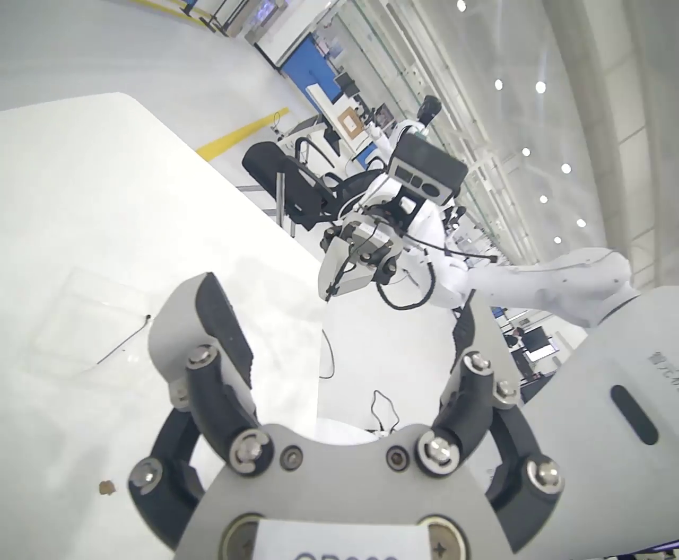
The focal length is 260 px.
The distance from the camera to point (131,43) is 1.75 meters.
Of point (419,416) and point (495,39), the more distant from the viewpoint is point (495,39).
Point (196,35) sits 2.79 meters from the camera.
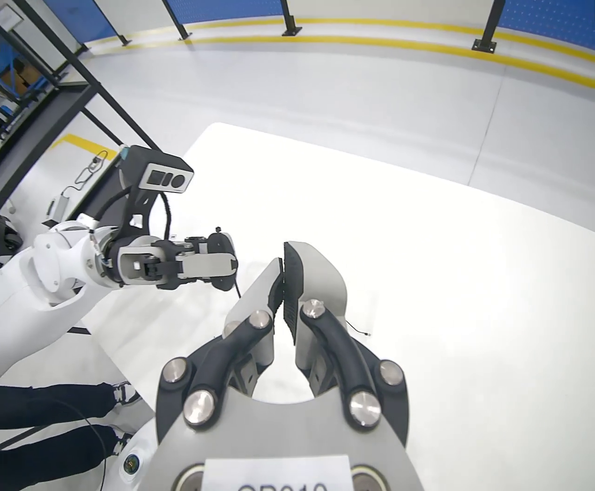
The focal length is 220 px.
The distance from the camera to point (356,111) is 1.20 meters.
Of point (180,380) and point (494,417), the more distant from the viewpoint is point (494,417).
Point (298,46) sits 1.55 meters from the camera.
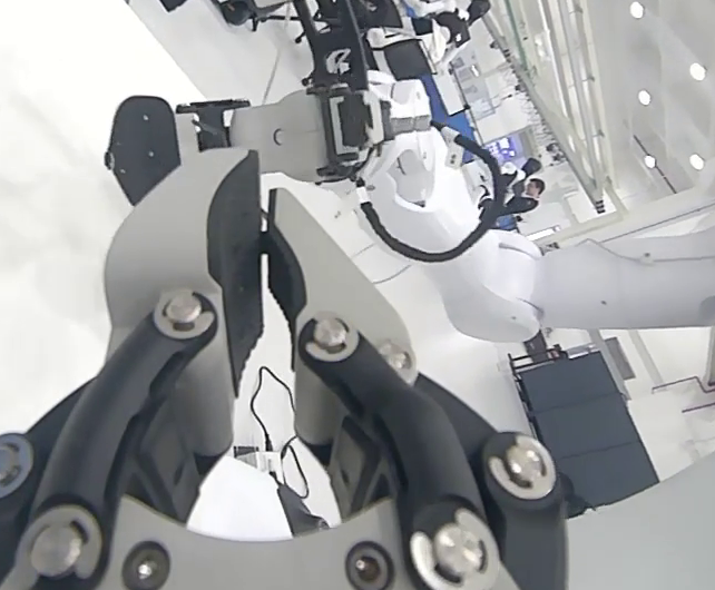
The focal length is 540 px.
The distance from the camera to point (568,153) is 6.15 meters.
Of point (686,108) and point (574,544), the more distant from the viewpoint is point (686,108).
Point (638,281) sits 0.54 meters from the camera.
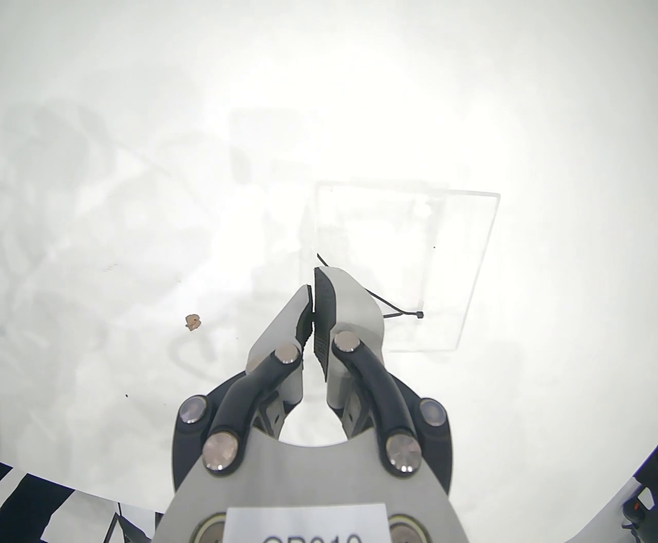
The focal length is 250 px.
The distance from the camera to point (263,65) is 0.14 meters.
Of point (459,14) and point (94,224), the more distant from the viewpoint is point (94,224).
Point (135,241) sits 0.17 meters from the camera.
